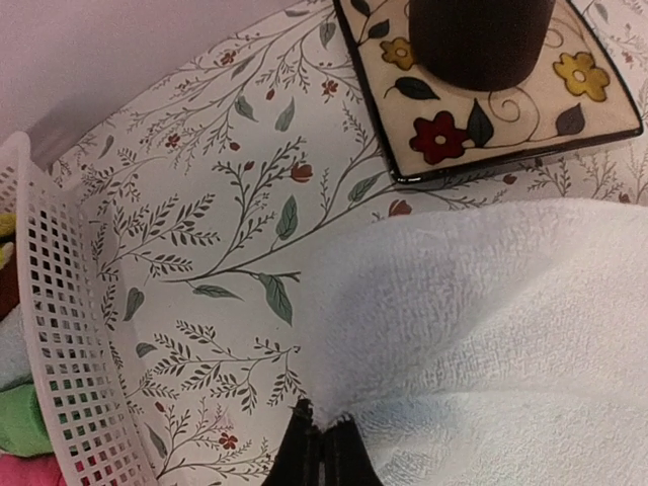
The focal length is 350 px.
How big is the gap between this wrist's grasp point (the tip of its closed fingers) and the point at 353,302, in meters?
0.036

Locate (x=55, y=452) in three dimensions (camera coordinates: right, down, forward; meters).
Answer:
(-0.148, 0.119, 0.126)

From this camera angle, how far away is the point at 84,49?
22.4 centimetres

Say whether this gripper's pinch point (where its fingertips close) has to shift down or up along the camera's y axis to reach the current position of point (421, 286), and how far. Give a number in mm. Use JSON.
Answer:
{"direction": "up", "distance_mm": 36}

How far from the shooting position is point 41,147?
0.291m

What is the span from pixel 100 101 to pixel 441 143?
0.325m

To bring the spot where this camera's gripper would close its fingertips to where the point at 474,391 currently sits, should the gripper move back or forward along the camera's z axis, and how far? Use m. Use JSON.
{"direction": "forward", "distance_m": 0.025}

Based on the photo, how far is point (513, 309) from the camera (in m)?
0.123

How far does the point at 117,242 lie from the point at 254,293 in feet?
0.471

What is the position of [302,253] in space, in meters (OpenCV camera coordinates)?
(-0.012, 0.010, 0.229)

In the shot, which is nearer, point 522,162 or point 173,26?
point 522,162

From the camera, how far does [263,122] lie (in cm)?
25.8

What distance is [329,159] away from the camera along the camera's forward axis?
0.784 ft

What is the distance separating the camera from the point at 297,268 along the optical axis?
228 mm

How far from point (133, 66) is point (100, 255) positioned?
18.2 cm

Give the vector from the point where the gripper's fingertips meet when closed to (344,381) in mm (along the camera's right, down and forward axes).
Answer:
(7, -7, 9)

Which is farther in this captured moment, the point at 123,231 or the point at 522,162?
the point at 123,231

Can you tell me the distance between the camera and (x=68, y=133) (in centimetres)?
29.8

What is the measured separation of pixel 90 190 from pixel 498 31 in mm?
367

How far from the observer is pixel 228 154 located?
25.9 cm

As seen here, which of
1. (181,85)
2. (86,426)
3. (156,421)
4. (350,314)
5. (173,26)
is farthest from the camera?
(181,85)

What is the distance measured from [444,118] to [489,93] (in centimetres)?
4.2

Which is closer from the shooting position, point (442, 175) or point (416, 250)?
point (416, 250)

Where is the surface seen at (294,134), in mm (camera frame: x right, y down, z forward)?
(-20, -77, 249)

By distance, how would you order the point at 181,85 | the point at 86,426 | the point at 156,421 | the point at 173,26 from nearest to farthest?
1. the point at 86,426
2. the point at 156,421
3. the point at 173,26
4. the point at 181,85

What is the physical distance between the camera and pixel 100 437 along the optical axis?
17.4cm

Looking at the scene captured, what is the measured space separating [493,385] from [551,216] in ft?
0.251
